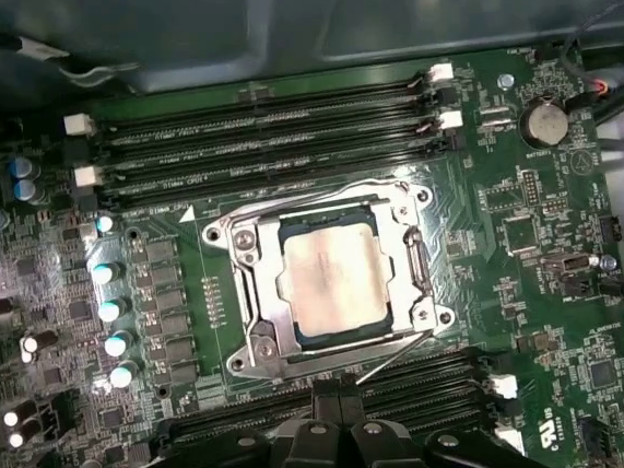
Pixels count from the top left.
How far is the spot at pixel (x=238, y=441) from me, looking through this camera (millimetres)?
105 mm
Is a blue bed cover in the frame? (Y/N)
N
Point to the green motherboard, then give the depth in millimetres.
(x=531, y=234), 205 mm
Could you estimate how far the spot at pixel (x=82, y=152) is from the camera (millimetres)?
160 mm
